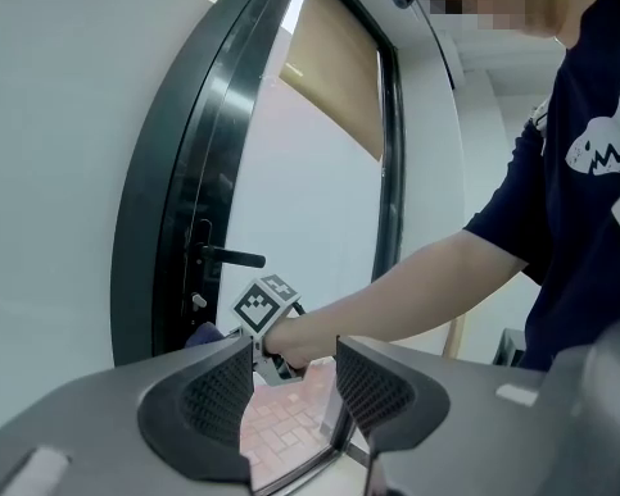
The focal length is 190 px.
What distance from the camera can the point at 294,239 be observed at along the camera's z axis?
0.497m

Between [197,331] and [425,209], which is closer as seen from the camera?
[197,331]

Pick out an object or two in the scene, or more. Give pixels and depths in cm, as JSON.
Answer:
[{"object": "handle", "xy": [227, 259], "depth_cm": 30.6}]

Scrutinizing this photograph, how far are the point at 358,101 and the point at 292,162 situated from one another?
0.455 m

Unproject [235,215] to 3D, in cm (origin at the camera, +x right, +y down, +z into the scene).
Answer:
(-15.1, -6.7, 37.5)

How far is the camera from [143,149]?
0.656 ft

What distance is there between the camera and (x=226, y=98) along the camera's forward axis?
292 millimetres

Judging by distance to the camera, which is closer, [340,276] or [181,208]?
[181,208]

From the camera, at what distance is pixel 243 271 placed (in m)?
0.399

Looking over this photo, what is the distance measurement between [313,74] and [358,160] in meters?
0.328

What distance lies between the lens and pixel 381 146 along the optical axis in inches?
31.06

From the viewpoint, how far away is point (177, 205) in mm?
255

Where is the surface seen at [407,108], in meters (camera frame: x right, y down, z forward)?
(0.536, -0.745, 0.865)

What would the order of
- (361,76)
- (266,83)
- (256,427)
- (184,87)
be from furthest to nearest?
(361,76) > (256,427) > (266,83) > (184,87)

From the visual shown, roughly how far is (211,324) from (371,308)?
0.276 metres

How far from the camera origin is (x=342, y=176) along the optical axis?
613 millimetres

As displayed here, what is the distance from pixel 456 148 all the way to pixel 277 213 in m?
0.912

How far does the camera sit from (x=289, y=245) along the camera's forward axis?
48.7 cm
